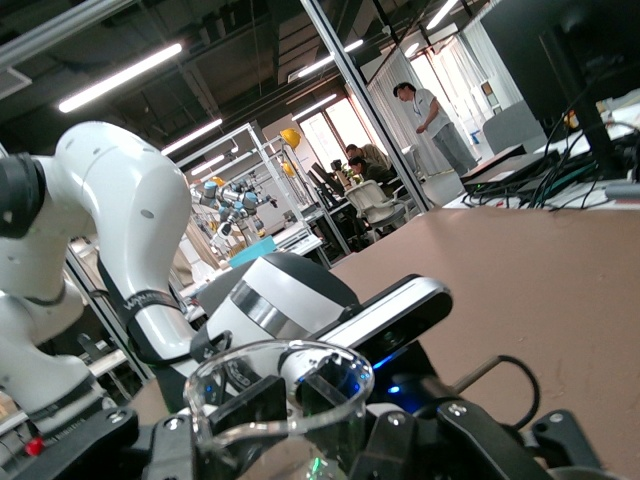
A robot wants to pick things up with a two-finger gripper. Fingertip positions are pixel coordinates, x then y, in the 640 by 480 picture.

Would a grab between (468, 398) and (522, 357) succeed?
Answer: Yes

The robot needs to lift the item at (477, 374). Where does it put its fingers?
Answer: [[464, 392], [547, 379]]

